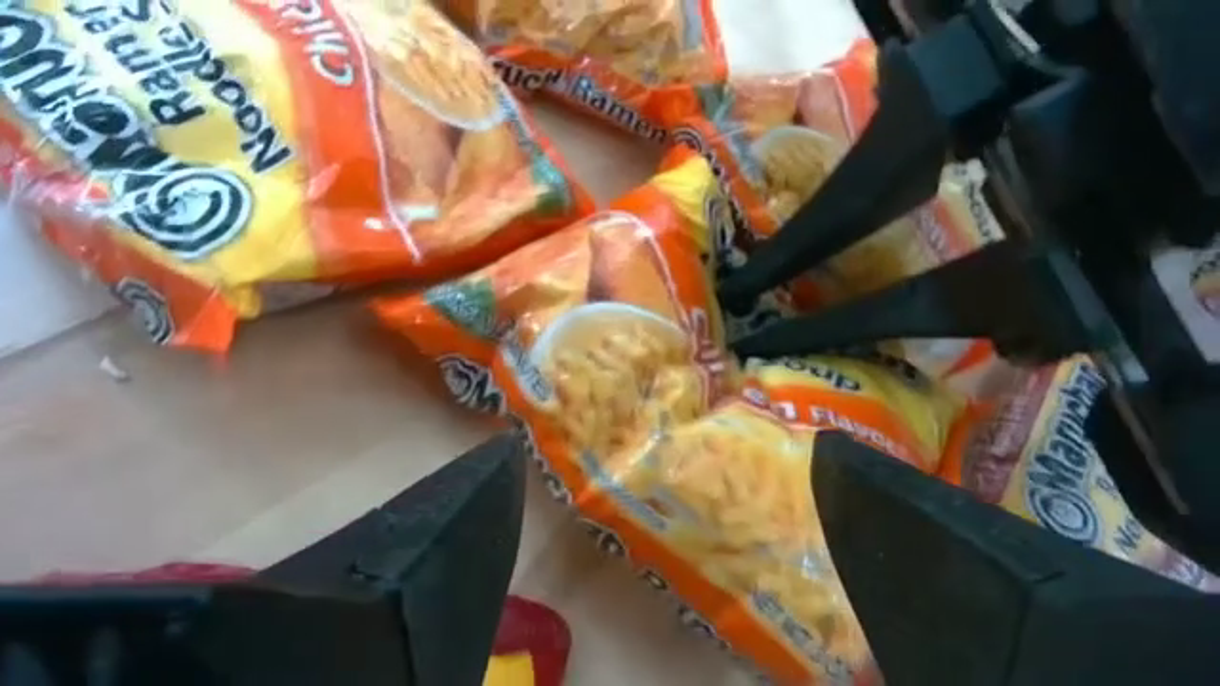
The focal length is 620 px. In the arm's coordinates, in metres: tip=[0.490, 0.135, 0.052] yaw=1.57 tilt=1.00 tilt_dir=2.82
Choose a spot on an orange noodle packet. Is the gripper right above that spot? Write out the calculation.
Orange noodle packet: pixel (649, 412)
Going straight down, the gripper lands at: (599, 508)
Gap right in the picture ≈ 0.008 m
Gap up in the picture ≈ 0.020 m
Picture right, in the arm's axes = (cos(yaw), sin(yaw)) = (cos(1.57), sin(1.57)) = (0.001, 1.000)
Picture up, in the arm's axes = (-sin(yaw), cos(yaw)) = (-1.000, 0.001)
Move = gap right · picture right + gap up · picture up = 0.008 · (0.001, 1.000) + 0.020 · (-1.000, 0.001) = (-0.020, 0.008) m
Goal = tip + move = (0.490, 0.135) + (-0.020, 0.008) = (0.470, 0.143) m
Distance to move = √((-0.020)² + 0.008²) = 0.022 m
Lined up (within 0.02 m)? 0.022 ≥ 0.02, so no
